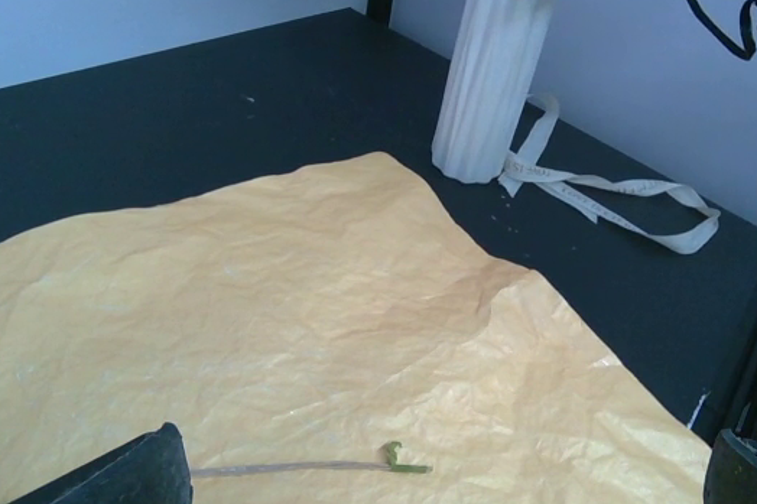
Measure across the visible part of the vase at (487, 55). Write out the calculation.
Real size ≈ 7.8 cm
Opposite edges: (455, 46), (535, 69)
Size in the image = √((535 - 455)² + (69 - 46)²) = 83 px
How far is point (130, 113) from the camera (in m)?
0.574
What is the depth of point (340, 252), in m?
0.490
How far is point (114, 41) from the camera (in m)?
0.623
